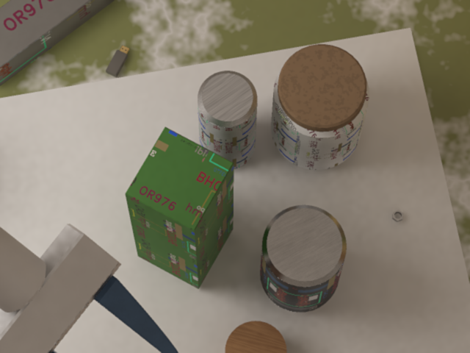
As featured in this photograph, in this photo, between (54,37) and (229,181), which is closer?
(229,181)

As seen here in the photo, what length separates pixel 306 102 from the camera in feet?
4.912

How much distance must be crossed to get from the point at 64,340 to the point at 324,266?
26.3 centimetres

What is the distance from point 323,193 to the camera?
1599 mm

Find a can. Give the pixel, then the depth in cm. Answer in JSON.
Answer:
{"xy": [302, 258], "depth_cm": 146.7}

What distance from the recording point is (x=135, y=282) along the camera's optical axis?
1.573 meters

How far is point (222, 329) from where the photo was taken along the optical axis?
1.560 m

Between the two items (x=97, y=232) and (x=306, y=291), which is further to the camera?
(x=97, y=232)

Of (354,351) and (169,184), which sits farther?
(354,351)

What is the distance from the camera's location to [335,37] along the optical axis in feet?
5.404

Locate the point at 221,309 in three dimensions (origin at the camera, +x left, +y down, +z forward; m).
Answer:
(0.013, 0.123, 1.566)

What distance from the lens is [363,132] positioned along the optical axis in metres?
1.618

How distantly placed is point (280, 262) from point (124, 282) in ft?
0.592

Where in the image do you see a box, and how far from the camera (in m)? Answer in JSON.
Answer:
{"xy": [181, 207], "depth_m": 1.380}

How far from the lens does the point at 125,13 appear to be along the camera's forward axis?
1654mm

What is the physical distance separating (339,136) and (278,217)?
9.8cm

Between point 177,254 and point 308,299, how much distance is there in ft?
0.416

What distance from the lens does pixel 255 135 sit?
156.6 centimetres

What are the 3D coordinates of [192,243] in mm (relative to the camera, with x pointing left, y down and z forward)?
(35, 56, 1416)
